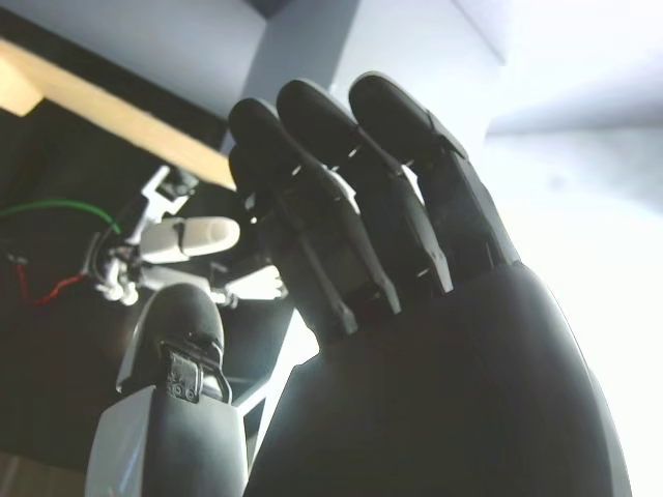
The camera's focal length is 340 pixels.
Point (387, 25) lies at roughly 21.1 cm from the camera.
In this photo, of point (358, 31) and point (73, 299), the more distant one is point (73, 299).
For point (584, 132) versus point (16, 354), the deeper object is point (16, 354).
Of the pair point (2, 327) and point (561, 215), the one farther out is point (2, 327).
The estimated distance from point (73, 299) to point (561, 215) is 97.0 cm.
The direct distance between point (387, 25) and point (358, 31) works out to 2.4 cm.
